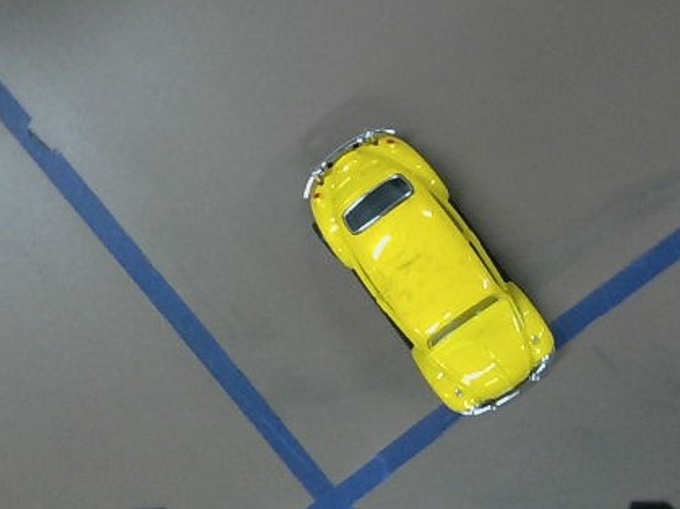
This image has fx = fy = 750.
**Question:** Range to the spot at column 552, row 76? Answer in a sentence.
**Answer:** The depth at the spot at column 552, row 76 is 11.1 inches.

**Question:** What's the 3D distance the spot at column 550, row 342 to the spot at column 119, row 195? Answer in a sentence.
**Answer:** The actual distance between the spot at column 550, row 342 and the spot at column 119, row 195 is close to 6.9 inches.

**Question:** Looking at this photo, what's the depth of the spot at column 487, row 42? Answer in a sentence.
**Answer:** The spot at column 487, row 42 is at a depth of 11.1 inches.

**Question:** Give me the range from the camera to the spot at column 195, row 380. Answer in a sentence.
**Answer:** Looking through the camera, the spot at column 195, row 380 is about 11.9 inches away.

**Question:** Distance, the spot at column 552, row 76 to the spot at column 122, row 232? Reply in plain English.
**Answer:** Straight-line distance, the spot at column 552, row 76 to the spot at column 122, row 232: 6.9 inches.

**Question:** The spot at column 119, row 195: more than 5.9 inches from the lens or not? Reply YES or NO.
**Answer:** YES

